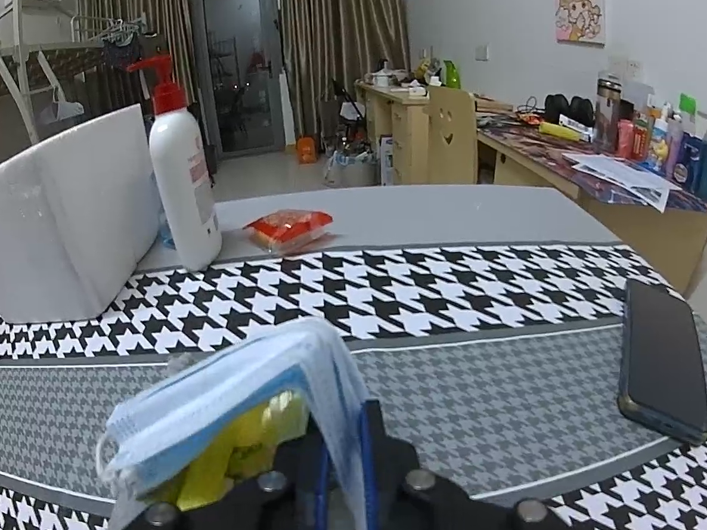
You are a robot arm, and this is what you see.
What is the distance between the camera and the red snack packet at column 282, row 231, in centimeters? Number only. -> 32.0
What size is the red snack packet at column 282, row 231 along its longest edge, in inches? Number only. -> 3.1
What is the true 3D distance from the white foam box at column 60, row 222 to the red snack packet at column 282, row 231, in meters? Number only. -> 0.195
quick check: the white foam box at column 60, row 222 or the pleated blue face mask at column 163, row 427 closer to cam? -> pleated blue face mask
